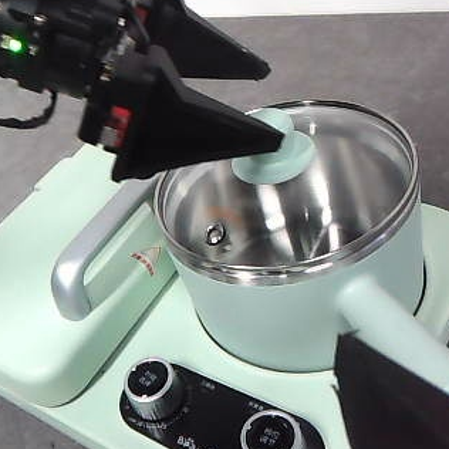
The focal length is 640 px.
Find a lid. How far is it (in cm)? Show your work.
Pixel: (249, 242)
Opposite edges: (163, 231), (415, 151)
Apparent size = √((415 - 163)² + (231 - 151)²) = 264 px
Actual size ≈ 15.3 cm
Distance from the camera = focal length × actual size / apparent size = 640 × 15.3 / 264 = 37.1 cm
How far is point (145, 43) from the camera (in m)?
0.327
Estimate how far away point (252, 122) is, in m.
0.341
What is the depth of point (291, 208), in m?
0.363
